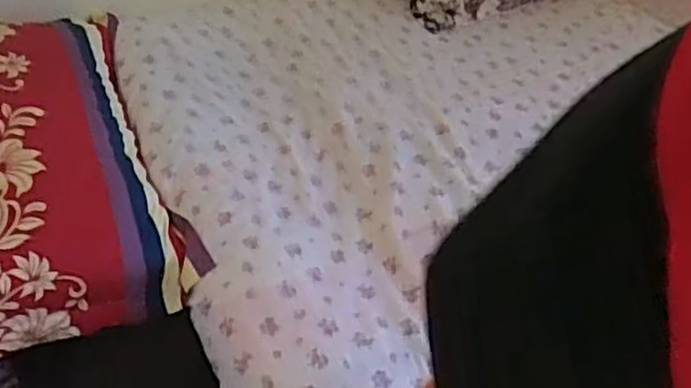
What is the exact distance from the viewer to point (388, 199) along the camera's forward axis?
110.7cm

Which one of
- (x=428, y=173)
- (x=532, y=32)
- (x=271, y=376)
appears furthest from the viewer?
(x=532, y=32)

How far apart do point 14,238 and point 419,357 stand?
0.557 metres

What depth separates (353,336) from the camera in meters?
0.947

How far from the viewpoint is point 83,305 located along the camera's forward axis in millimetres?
989

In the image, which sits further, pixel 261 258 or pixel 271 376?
pixel 261 258

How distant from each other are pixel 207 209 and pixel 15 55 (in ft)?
1.429

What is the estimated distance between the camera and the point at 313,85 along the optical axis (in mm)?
1301

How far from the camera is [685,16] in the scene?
1710 mm

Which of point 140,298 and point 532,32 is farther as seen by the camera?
point 532,32

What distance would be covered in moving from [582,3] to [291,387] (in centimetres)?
114.0

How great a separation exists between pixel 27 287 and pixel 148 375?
20.6cm

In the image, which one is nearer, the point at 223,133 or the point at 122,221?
the point at 122,221

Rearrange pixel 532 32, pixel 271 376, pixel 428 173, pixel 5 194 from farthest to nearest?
pixel 532 32 > pixel 428 173 > pixel 5 194 > pixel 271 376

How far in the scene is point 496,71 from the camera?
1.424m

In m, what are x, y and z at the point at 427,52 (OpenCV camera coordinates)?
(0.158, -0.278, 1.425)

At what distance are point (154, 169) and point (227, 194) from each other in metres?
0.141

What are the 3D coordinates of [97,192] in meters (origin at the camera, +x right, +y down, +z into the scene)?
(-0.368, -0.001, 1.044)

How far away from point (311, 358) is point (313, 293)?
0.108 meters

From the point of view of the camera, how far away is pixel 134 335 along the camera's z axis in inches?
39.84

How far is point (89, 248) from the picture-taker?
3.246 feet

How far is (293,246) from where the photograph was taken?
1.054 meters

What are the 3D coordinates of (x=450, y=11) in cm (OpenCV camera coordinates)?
(21.3, -37.5, 149.0)
